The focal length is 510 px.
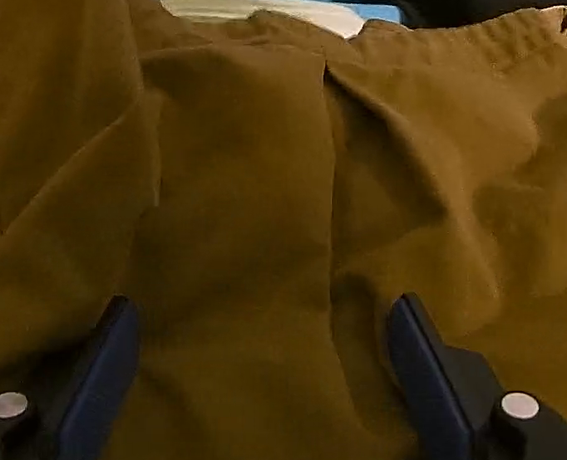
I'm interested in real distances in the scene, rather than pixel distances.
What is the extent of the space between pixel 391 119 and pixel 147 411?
108 mm

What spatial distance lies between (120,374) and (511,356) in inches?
3.72

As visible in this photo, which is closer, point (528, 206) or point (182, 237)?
point (182, 237)

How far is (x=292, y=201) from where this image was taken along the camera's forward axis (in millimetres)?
125

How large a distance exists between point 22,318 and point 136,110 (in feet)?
0.165

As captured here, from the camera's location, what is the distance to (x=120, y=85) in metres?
0.106

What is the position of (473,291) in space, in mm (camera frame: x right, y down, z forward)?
(51, 17, 131)

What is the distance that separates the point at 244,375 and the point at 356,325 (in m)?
0.030

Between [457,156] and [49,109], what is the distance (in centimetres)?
12.3

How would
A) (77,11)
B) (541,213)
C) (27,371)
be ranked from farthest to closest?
(541,213), (77,11), (27,371)

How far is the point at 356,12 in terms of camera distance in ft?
0.890

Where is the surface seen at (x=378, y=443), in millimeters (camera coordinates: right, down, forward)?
(21, 46, 102)

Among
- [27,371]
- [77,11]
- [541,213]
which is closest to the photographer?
[27,371]

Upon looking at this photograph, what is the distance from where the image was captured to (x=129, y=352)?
100mm

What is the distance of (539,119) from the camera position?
0.603ft

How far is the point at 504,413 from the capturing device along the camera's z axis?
0.243ft

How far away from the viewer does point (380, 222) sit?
0.456 feet

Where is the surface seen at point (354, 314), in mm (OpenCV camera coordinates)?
(17, 21, 123)

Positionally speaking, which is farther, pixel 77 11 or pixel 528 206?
pixel 528 206

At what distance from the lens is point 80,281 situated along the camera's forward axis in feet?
0.316

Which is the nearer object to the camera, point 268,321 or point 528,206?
point 268,321

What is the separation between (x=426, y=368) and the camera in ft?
0.302
